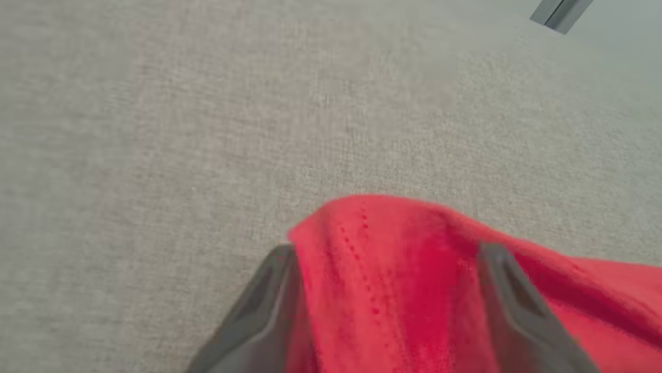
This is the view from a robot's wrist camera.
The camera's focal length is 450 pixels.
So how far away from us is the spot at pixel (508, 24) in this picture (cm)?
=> about 29.1 cm
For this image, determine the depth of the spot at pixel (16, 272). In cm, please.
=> about 11.6 cm
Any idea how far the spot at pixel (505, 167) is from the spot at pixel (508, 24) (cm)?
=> about 14.7 cm
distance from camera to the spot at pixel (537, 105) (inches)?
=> about 9.1 in
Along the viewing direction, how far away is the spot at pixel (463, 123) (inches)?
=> about 8.0 in
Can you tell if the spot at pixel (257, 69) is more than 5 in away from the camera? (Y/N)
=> Y
